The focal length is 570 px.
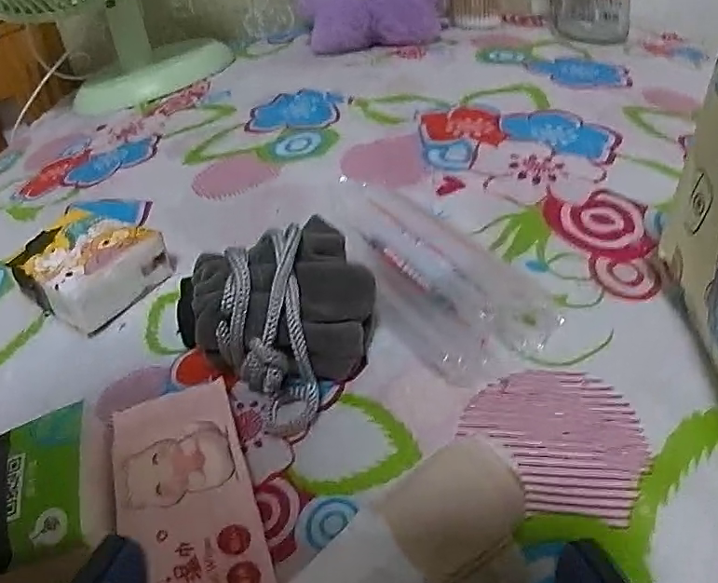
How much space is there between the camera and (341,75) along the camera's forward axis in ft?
1.45

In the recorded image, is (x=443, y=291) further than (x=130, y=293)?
No

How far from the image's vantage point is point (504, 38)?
0.50 meters

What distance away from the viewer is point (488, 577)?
0.12 m

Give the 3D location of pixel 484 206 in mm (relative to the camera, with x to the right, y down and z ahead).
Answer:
(56, -39, 253)

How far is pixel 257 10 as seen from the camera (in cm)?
60.7

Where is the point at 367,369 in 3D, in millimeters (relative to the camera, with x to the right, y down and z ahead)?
(3, 25, 183)

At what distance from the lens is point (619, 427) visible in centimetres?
15.2

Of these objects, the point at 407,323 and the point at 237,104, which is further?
the point at 237,104

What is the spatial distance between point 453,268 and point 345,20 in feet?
1.23

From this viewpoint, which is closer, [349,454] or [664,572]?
[664,572]

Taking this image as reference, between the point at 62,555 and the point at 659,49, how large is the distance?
589 mm

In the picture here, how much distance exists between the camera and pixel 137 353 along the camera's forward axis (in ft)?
0.68

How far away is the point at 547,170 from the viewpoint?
0.897 ft

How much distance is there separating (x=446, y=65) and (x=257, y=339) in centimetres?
35.0

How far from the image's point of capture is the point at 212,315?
17.0 cm

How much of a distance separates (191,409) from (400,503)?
7.6cm

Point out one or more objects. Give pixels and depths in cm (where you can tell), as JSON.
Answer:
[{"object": "pink tissue pack", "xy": [196, 497], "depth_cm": 14.1}, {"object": "clear plastic bag", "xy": [448, 292]}, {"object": "grey drawstring pouch", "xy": [285, 306], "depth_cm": 16.6}, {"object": "cartoon tissue pack", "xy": [94, 264], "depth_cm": 21.7}]
